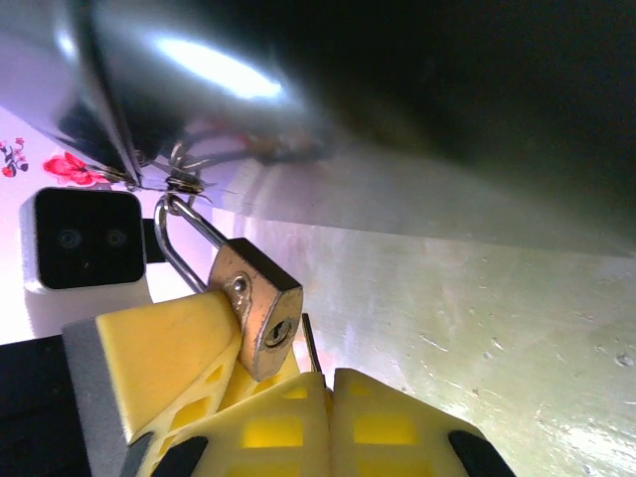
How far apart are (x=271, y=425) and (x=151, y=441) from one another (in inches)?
1.86

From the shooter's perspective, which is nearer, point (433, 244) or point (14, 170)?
point (433, 244)

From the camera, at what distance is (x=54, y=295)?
15.1cm

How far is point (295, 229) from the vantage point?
301mm

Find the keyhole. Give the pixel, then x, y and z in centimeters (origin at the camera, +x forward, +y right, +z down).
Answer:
(277, 335), at (10.0, -1.1, 2.5)

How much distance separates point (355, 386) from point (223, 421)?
0.091 ft

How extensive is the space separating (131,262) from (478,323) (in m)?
0.145

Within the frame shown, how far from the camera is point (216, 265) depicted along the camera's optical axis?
0.343 feet

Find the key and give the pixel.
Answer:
[310, 346]

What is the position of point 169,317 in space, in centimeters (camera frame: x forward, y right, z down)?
(10.0, -3.9, 2.0)

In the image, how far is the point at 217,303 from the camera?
10.0cm

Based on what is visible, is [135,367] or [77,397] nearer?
[135,367]

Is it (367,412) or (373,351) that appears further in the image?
(373,351)

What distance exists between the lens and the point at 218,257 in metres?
0.104

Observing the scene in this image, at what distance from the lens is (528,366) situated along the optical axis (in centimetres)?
11.5

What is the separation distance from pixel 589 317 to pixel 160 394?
0.363ft

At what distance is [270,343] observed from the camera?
0.100 m

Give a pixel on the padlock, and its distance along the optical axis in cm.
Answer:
(253, 294), 9.5 cm

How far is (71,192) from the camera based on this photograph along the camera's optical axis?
0.158 metres

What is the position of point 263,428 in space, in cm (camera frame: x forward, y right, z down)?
(7.2, -1.1, 3.5)
